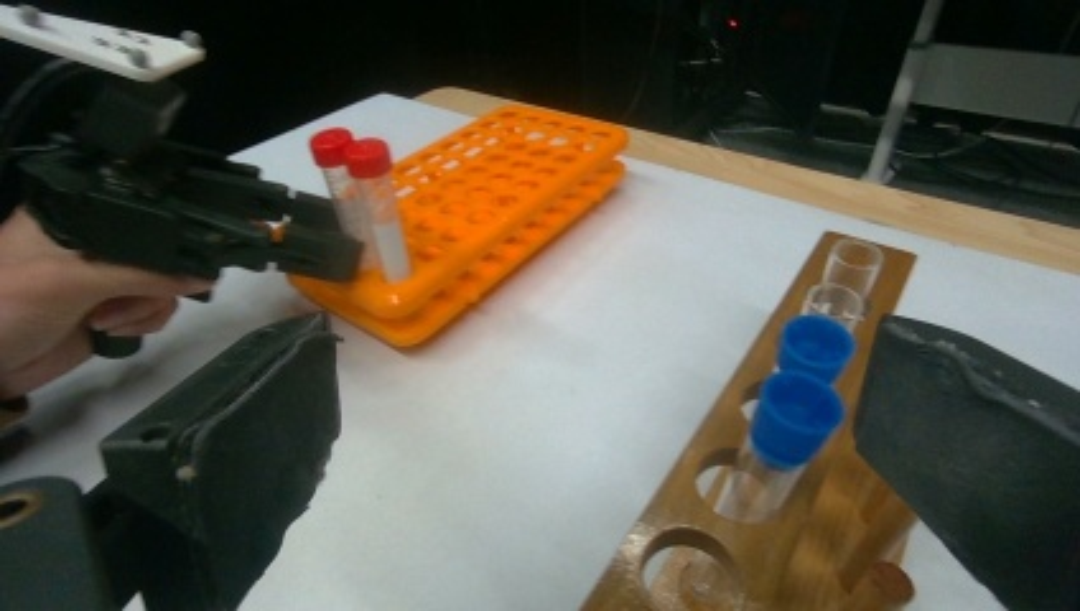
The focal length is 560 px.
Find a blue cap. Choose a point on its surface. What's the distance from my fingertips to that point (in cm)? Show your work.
Where the fingertips would meet: at (582, 337), depth: about 11.2 cm
Blue cap: at (801, 406), depth: about 12.0 cm
Forward = object depth - fingertip depth = 12.0 - 11.2 = 0.8 cm
Right of the fingertips: about 4.8 cm
Down from the fingertips: about 1.5 cm
Straight-line distance = sqrt(forward^2 + right^2 + down^2) = sqrt(0.8^2 + 4.8^2 + 1.5^2) = 5.1 cm
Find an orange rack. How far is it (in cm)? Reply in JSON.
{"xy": [505, 182], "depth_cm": 37.3}
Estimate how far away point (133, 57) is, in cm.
21.6
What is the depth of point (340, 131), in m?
0.262
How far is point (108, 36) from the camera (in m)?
0.223
